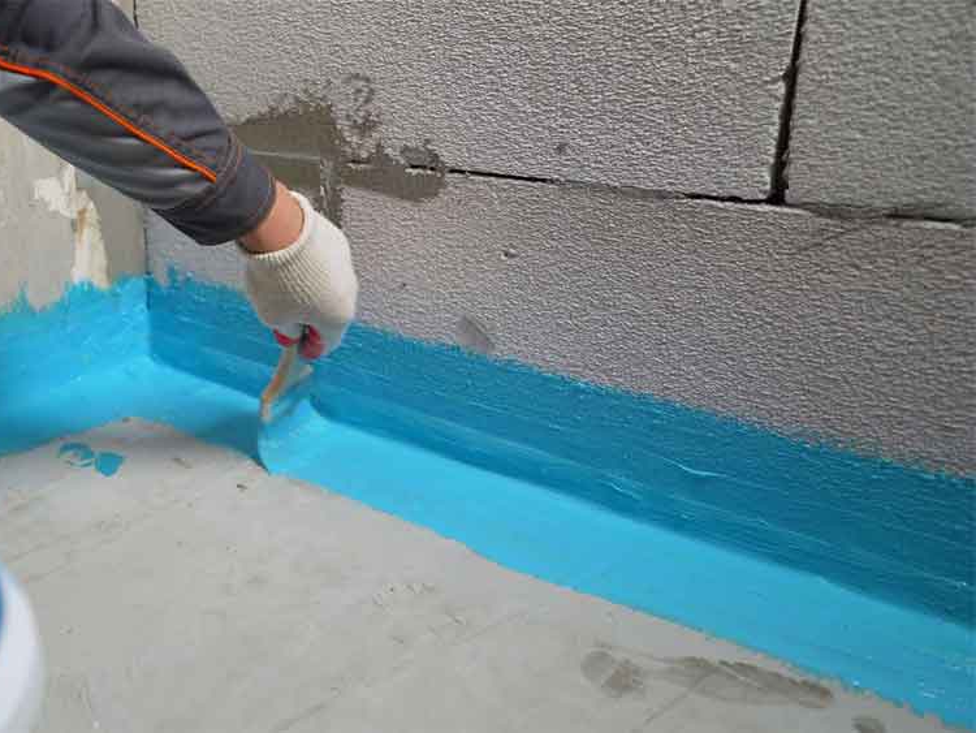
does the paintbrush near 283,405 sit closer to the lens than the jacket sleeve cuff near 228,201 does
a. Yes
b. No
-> b
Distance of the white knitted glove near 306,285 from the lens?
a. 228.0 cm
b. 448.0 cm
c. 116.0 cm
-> c
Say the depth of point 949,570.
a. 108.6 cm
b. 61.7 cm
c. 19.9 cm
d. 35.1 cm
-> a
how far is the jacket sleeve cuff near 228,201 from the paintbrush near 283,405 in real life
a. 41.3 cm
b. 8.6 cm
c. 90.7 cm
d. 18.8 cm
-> a
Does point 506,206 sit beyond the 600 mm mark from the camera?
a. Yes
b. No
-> a
